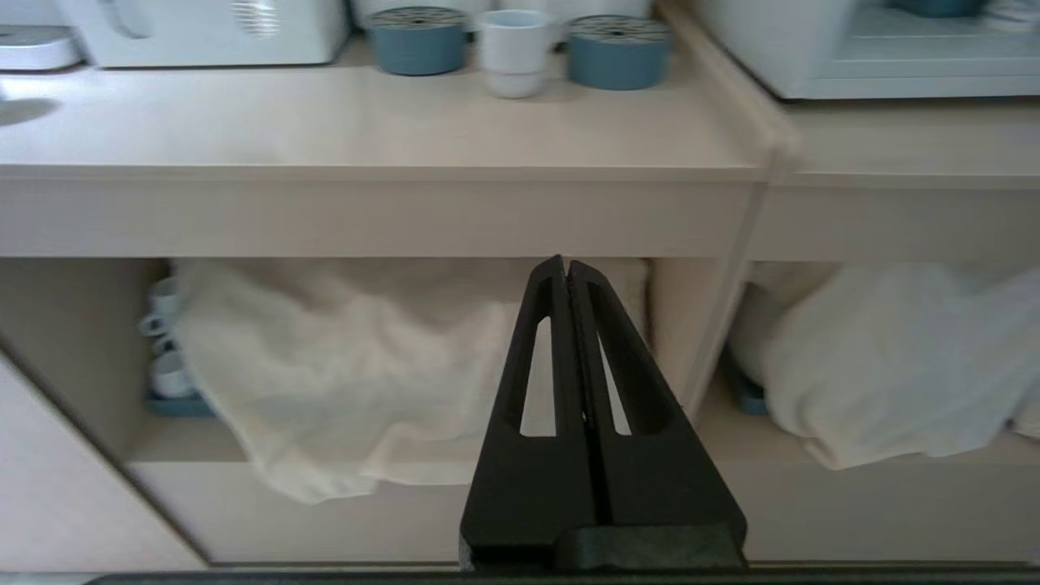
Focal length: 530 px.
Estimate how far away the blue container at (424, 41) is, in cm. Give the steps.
Real size: about 11.0 cm
Opposite edges: (370, 41), (465, 41)
Size in pixels = 465 - 370 = 95 px
Depth = focal length * real size / size in pixels = 530 * 11.0 / 95 = 61.4 cm
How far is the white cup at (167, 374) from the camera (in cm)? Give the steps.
Real size: about 6.9 cm
Opposite edges: (159, 357), (178, 397)
Size in pixels = sqrt((178 - 159)^2 + (397 - 357)^2) = 44 px
Depth = focal length * real size / size in pixels = 530 * 6.9 / 44 = 83.1 cm
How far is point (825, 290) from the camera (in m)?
0.694
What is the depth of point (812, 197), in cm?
47.9
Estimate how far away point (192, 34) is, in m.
0.606
